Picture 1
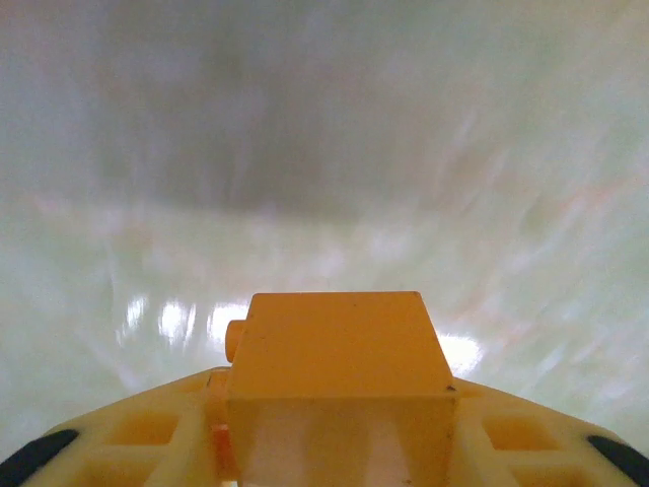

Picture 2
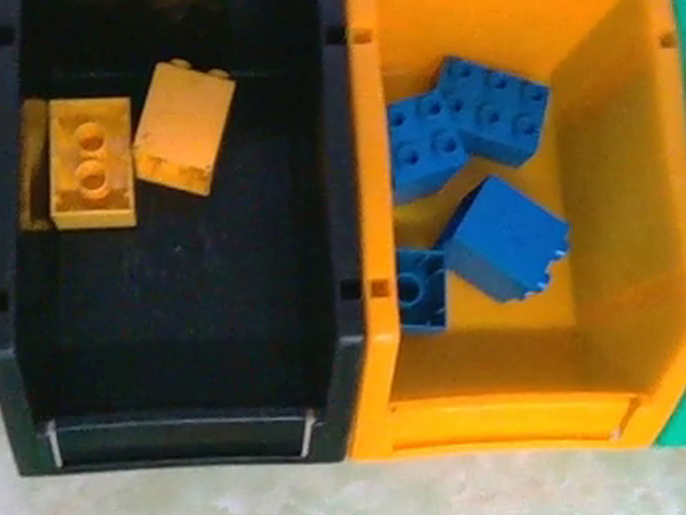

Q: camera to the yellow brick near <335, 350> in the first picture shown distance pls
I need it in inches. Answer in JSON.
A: {"estimate_in": 2.9}
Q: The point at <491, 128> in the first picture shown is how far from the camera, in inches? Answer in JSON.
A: {"estimate_in": 5.9}
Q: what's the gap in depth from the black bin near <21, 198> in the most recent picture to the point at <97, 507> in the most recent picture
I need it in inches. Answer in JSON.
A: {"estimate_in": 2.0}
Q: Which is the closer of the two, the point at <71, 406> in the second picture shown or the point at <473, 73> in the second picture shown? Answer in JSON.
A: {"estimate": "point at <71, 406> in the second picture shown"}
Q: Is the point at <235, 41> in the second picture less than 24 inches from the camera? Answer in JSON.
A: {"estimate": true}
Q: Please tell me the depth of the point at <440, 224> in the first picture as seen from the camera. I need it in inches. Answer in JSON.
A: {"estimate_in": 6.2}
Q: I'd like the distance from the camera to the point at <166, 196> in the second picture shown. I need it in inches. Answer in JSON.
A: {"estimate_in": 13.1}
